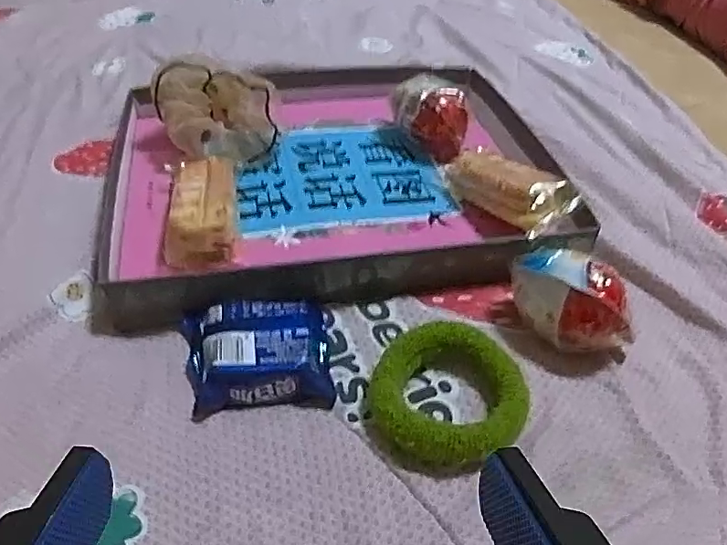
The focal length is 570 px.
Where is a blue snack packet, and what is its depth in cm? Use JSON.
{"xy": [251, 351], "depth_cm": 26.7}
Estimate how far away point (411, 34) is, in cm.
55.1
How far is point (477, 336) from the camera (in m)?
0.269
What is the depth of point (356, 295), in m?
0.318
